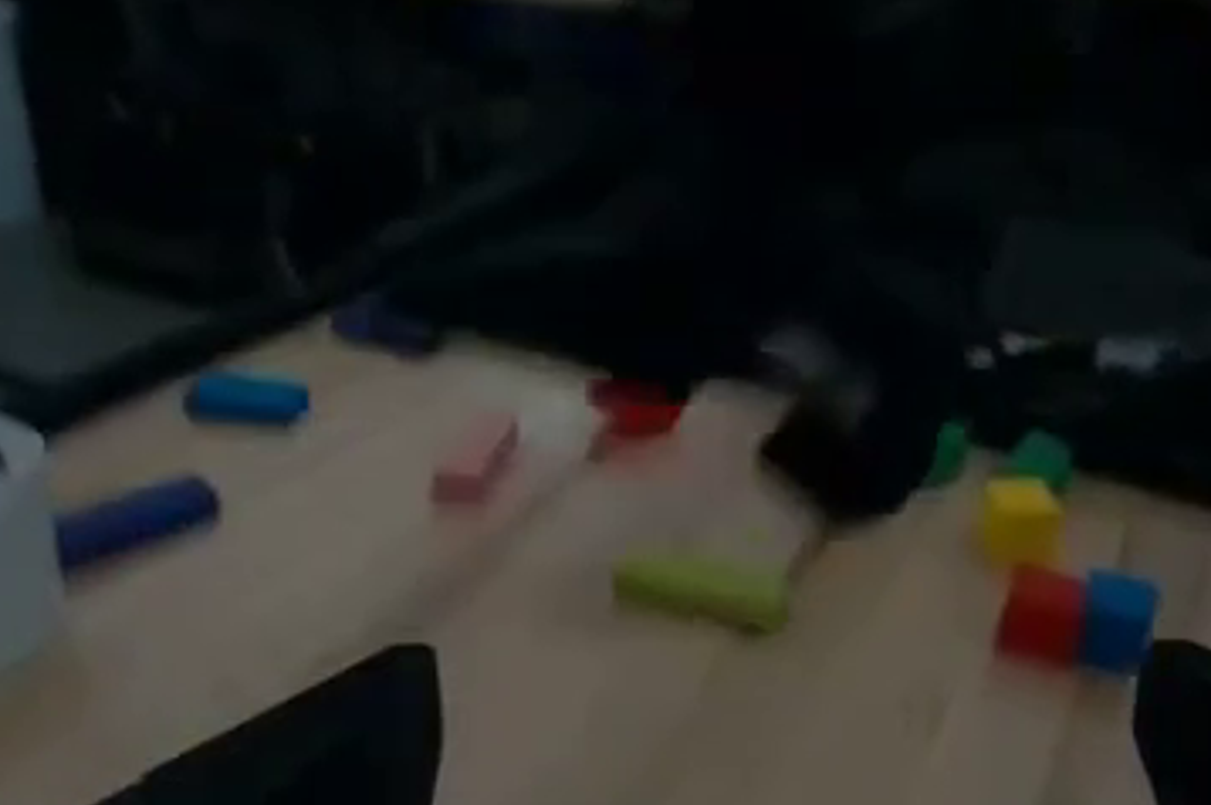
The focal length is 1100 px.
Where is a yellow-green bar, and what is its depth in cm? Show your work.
Position in the image: (698, 586)
Edges: (617, 574), (787, 606)
Size in the image = √((787 - 617)² + (606 - 574)²) = 173 px
Actual size ≈ 7.8 cm
Depth = focal length × actual size / size in the image = 1100 × 7.8 / 173 = 49.6 cm
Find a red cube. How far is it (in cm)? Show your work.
Position in the image: (1043, 613)
Edges: (1034, 656), (1052, 573)
Size in the image = √((1052 - 1034)² + (656 - 573)²) = 85 px
Actual size ≈ 3.7 cm
Depth = focal length × actual size / size in the image = 1100 × 3.7 / 85 = 47.9 cm
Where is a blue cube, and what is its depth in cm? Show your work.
Position in the image: (1117, 596)
Edges: (1114, 672), (1124, 577)
Size in the image = √((1124 - 1114)² + (672 - 577)²) = 96 px
Actual size ≈ 4.1 cm
Depth = focal length × actual size / size in the image = 1100 × 4.1 / 96 = 47.0 cm
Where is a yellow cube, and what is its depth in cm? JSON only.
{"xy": [1019, 522], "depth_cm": 53.4}
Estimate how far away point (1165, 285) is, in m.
2.916
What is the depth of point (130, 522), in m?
0.502
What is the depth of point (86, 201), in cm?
291.8
